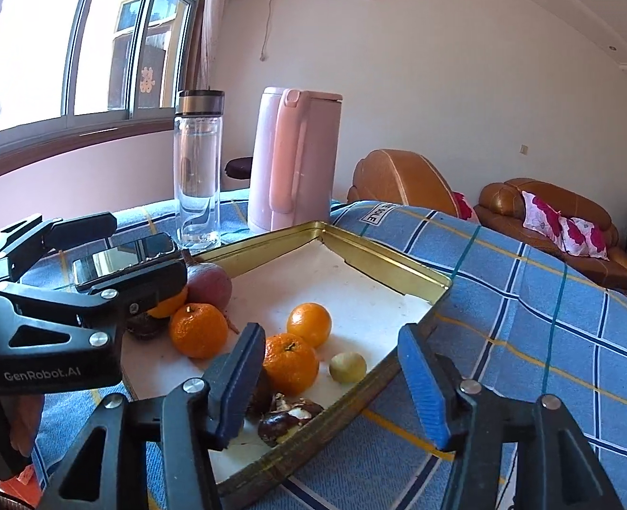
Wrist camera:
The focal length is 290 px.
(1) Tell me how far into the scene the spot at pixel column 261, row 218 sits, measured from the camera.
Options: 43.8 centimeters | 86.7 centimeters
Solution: 43.8 centimeters
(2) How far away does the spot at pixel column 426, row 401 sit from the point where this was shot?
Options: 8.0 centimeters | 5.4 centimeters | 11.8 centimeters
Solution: 8.0 centimeters
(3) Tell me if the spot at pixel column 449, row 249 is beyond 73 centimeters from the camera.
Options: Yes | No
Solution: No
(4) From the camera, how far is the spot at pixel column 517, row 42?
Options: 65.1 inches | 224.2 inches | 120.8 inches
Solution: 65.1 inches
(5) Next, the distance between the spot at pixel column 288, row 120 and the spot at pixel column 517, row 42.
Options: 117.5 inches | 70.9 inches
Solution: 117.5 inches
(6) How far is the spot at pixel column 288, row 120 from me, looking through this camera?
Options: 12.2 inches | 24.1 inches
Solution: 12.2 inches
